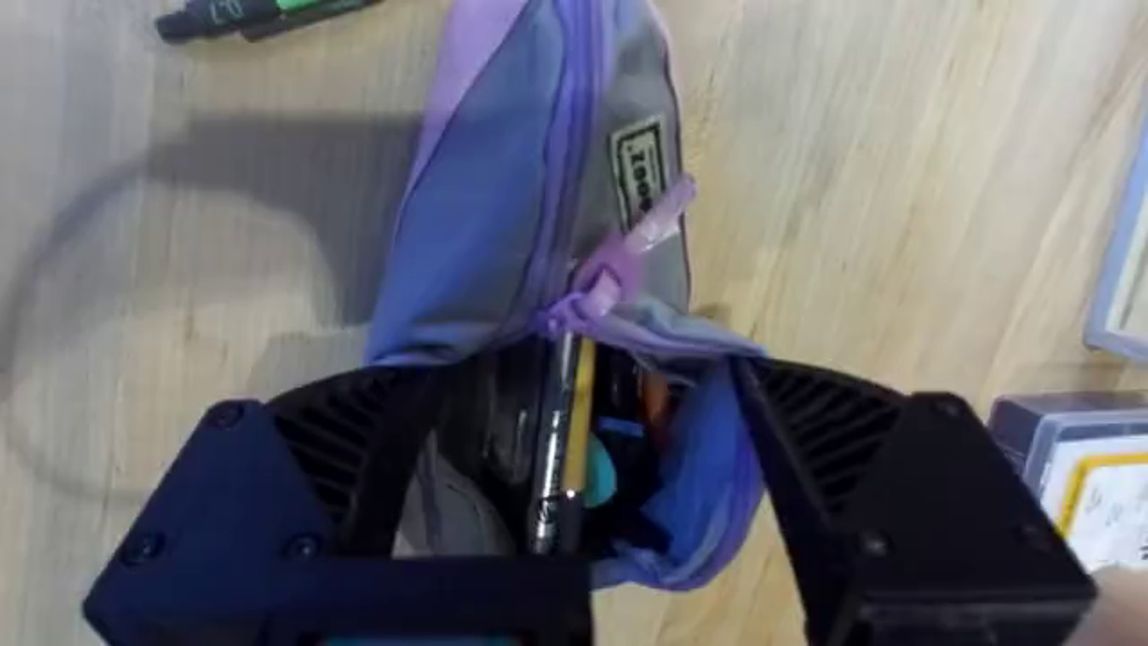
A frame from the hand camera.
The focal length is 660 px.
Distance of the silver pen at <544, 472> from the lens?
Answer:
about 23.1cm
